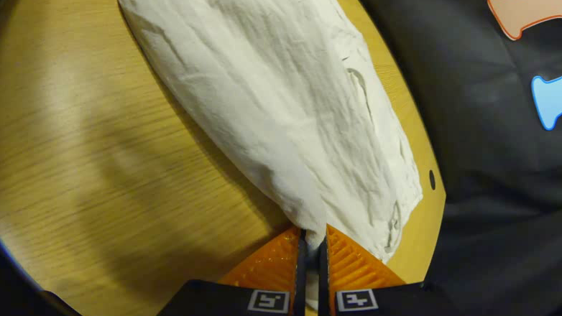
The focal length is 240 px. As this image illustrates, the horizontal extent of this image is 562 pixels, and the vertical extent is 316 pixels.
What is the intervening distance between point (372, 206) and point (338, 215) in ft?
0.16

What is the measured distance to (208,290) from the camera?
7.9 centimetres

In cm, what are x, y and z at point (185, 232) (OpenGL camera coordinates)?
(-5.4, -4.8, -11.4)

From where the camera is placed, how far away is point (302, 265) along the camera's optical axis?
0.11 metres

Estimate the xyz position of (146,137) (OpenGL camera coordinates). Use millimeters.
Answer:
(-74, 10, -110)

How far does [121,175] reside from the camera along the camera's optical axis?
98 mm

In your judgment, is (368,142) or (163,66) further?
(368,142)

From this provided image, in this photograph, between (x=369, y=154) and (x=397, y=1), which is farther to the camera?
(x=397, y=1)

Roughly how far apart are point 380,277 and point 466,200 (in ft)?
2.42

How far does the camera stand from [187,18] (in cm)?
11.5

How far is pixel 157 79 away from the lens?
117 mm

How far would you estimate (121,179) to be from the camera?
3.87 inches

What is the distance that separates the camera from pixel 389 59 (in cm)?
50.5

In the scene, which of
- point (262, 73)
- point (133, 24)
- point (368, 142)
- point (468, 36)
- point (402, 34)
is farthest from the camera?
point (402, 34)

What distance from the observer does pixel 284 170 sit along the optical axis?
141 mm

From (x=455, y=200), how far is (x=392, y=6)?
73.4 centimetres

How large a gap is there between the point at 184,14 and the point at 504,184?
851mm

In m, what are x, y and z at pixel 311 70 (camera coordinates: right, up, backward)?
(0.024, 0.080, -0.172)

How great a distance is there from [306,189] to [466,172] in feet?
2.19

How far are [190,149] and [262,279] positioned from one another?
0.09 meters

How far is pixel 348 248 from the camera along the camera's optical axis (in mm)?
122

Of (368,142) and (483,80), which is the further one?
(483,80)

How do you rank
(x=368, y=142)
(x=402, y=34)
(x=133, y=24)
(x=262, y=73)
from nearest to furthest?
(x=133, y=24) → (x=262, y=73) → (x=368, y=142) → (x=402, y=34)
